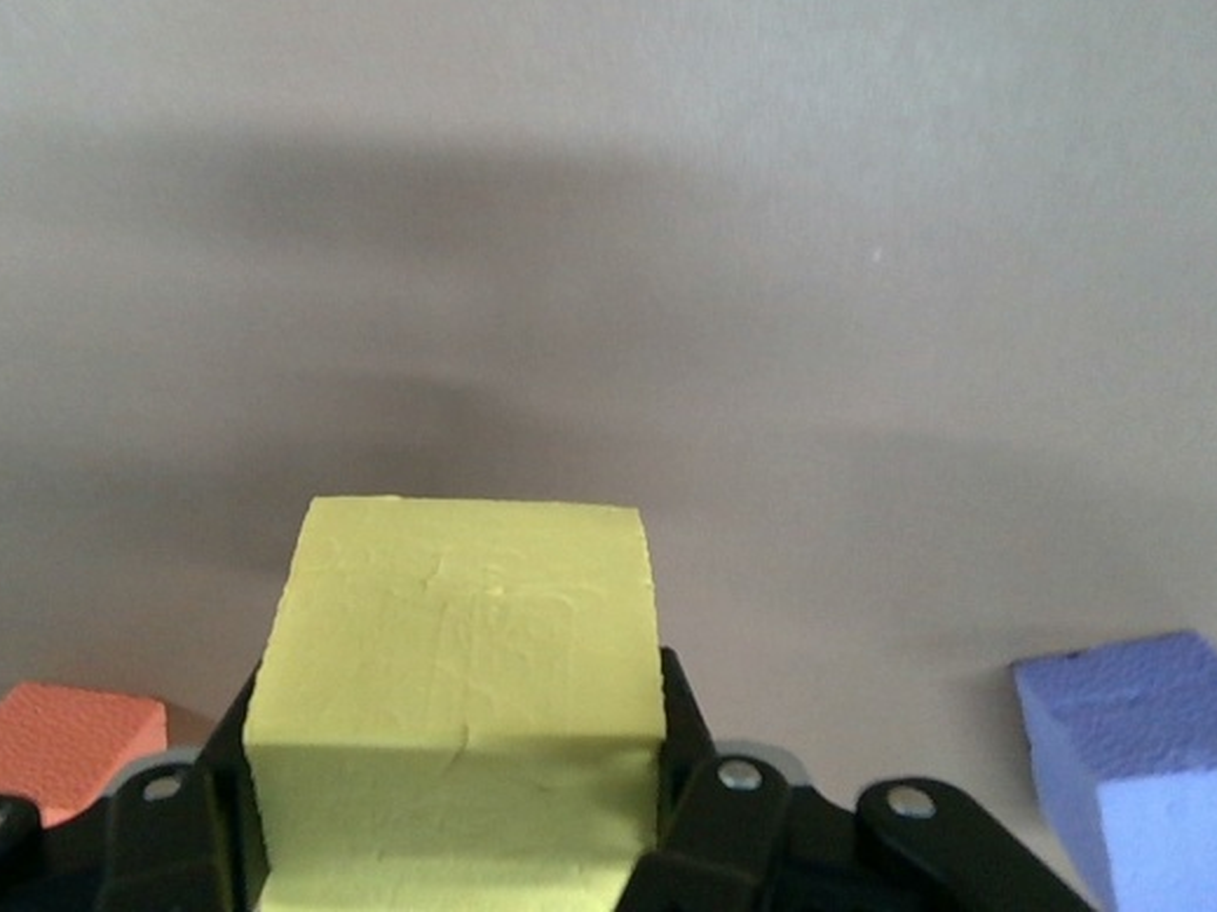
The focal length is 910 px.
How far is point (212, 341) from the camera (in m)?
0.308
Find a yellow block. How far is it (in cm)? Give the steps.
Position in the image: (456, 730)
Edges: (252, 704), (662, 704)
Apparent span = 662 - 252 = 410 px
True span: about 5.6 cm
Distance = focal length * true span / apparent span = 910 * 5.6 / 410 = 12.4 cm
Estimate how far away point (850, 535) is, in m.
0.298
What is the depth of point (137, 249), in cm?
30.3
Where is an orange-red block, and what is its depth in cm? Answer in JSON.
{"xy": [48, 746], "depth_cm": 31.6}
